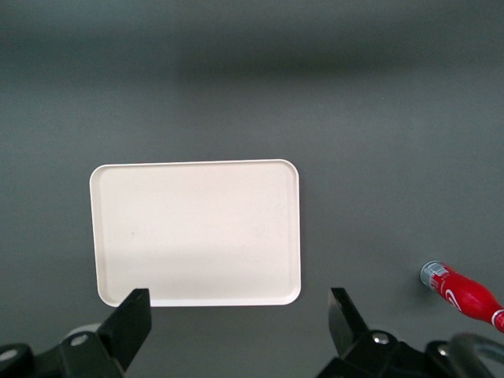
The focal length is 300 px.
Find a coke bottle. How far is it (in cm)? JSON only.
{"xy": [465, 292], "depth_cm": 44.5}
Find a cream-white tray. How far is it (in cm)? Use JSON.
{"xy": [196, 231], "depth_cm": 56.1}
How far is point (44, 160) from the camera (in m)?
0.561
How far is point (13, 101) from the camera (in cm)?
55.6
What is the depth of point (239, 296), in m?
0.567
